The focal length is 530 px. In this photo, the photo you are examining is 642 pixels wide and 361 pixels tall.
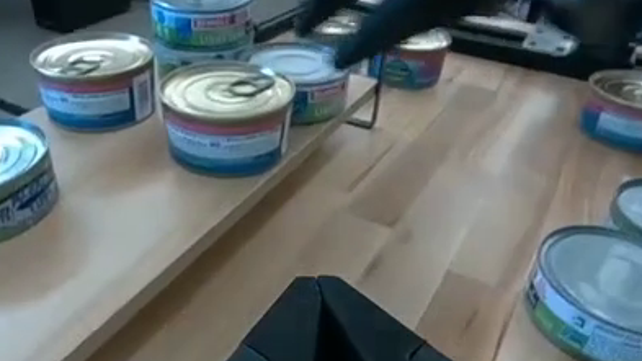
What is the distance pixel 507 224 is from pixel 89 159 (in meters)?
0.289

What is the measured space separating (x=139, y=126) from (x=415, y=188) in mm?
211

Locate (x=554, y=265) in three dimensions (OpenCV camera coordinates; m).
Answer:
(0.128, 0.047, 0.301)

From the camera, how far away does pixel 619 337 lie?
0.265 metres

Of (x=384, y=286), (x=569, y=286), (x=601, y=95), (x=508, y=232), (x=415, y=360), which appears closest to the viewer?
(x=415, y=360)

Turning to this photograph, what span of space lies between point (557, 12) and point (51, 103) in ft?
1.010

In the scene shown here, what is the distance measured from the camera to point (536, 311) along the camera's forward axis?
0.300m

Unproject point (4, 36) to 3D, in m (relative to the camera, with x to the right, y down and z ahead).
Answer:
(-1.889, -0.859, 3.027)

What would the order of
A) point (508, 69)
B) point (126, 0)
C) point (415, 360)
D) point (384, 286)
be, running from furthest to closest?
point (126, 0) → point (508, 69) → point (384, 286) → point (415, 360)

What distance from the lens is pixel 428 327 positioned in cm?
29.7

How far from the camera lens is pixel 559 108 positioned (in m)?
0.558

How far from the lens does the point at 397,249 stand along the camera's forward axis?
1.154ft

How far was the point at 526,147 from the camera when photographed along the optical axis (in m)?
0.483

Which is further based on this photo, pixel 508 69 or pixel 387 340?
pixel 508 69

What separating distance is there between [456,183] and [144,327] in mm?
262

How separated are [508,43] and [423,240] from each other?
0.389 meters

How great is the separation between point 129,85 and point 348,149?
0.190 m

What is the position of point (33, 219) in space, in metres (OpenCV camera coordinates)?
(-0.156, 0.021, 0.272)

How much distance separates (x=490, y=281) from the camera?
33.2 cm

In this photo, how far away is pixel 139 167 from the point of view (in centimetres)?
32.8

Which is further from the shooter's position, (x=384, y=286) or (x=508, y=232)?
(x=508, y=232)

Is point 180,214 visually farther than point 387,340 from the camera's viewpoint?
Yes

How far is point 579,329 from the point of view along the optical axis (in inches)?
10.84
